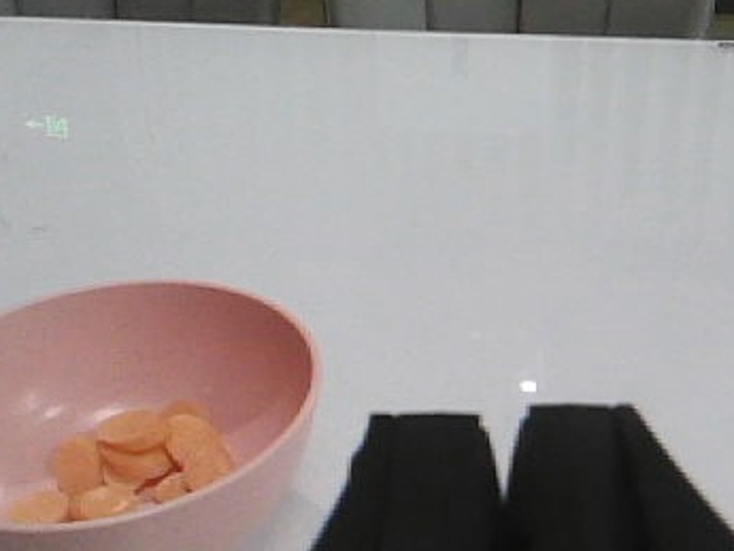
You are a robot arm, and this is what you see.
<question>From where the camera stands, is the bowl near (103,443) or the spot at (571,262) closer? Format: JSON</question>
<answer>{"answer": "bowl near (103,443)"}</answer>
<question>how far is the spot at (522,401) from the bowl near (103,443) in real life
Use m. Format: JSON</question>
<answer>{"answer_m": 0.164}</answer>
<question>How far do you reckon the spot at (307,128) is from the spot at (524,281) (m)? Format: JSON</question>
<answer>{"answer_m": 0.242}</answer>
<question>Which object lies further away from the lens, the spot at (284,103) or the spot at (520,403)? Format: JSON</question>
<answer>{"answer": "spot at (284,103)"}</answer>
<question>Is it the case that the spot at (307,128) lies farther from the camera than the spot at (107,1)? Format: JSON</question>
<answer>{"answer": false}</answer>
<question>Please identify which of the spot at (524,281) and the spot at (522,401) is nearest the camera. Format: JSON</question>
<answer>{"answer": "spot at (522,401)"}</answer>
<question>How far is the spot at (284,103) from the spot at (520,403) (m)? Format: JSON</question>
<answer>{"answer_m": 0.383}</answer>
